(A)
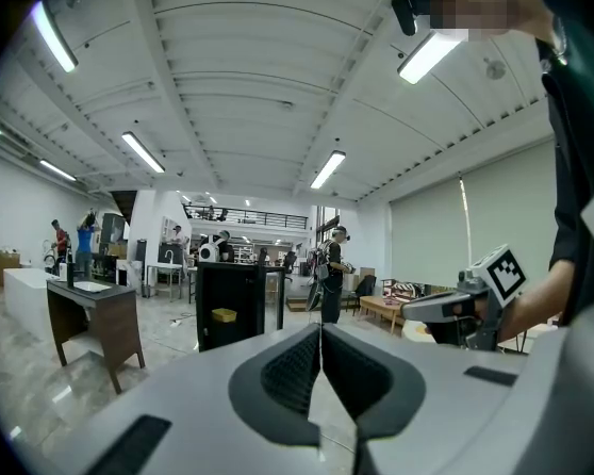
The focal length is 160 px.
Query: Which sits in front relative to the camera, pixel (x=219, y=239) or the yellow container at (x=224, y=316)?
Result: the yellow container at (x=224, y=316)
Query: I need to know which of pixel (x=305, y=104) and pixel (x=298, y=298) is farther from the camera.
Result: pixel (x=298, y=298)
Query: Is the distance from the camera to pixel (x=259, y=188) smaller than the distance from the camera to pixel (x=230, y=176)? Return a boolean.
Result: false
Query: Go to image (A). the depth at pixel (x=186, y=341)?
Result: around 1.64 m
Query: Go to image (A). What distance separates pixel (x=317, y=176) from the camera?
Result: around 2.71 m
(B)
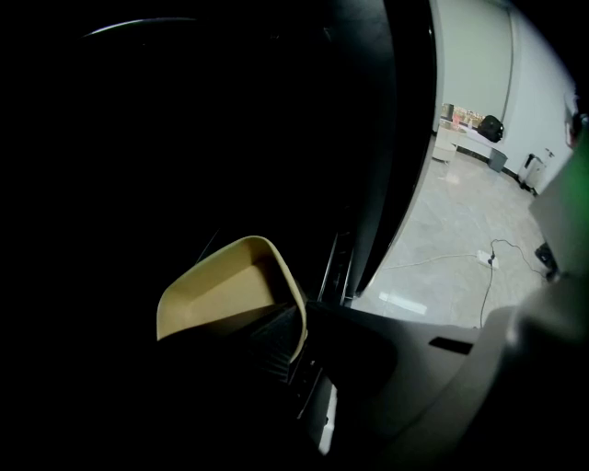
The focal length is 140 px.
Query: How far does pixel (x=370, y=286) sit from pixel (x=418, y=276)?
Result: around 0.31 m
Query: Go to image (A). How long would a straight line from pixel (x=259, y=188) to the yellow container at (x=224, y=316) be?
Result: around 3.66 m
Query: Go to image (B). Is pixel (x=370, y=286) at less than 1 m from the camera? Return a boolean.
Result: true
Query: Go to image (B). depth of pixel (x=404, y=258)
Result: around 0.75 m
